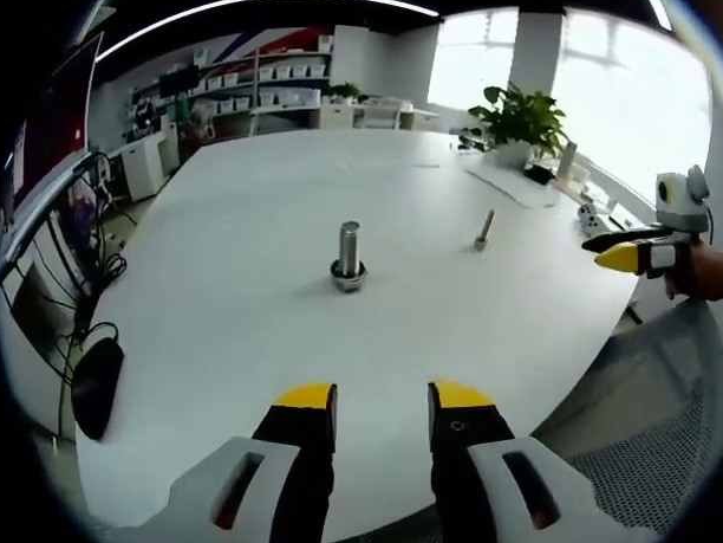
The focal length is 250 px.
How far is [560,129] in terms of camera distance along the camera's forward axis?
2.031ft

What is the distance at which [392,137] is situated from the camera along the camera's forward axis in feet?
2.926

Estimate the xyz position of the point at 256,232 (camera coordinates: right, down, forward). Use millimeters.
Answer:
(-148, -55, 328)

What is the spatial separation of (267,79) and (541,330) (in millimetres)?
5343

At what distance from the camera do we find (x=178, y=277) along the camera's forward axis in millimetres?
252

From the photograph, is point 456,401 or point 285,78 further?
point 285,78

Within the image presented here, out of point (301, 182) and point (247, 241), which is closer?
point (247, 241)

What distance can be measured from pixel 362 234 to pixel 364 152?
1.502 feet

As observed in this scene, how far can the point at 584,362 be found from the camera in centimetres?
18.3

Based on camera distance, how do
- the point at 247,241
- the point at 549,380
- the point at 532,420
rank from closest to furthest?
1. the point at 532,420
2. the point at 549,380
3. the point at 247,241

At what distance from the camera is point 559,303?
25.4 cm

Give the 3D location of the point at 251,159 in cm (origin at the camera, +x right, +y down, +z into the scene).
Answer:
(-31.5, -31.4, 60.6)

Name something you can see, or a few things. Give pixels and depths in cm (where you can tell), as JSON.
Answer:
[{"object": "slimmer stud", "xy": [484, 230], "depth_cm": 30.9}, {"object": "white table", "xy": [222, 341], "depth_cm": 19.7}, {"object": "thicker threaded stud", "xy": [349, 246], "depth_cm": 22.6}, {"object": "dark ring", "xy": [349, 273]}]

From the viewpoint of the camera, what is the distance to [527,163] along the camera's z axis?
773mm

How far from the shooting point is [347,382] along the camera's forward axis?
7.11 inches

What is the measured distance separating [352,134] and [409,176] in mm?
527

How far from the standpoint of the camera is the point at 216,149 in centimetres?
74.2

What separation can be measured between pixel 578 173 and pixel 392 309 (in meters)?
1.591
